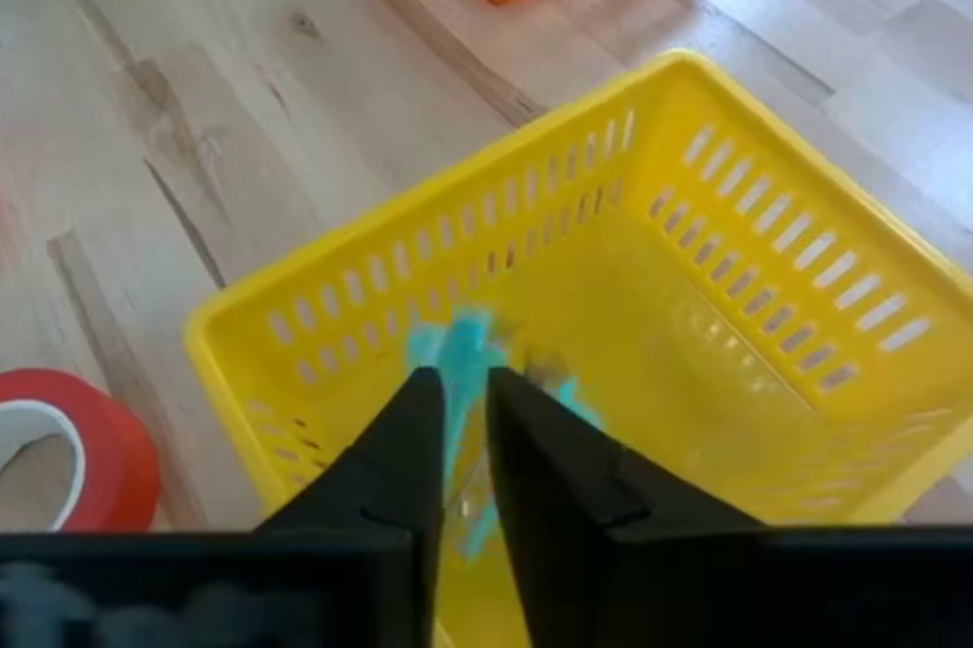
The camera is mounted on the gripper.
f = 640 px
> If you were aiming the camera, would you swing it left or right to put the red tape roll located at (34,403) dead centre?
left
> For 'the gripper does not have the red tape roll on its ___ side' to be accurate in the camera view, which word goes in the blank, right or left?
right
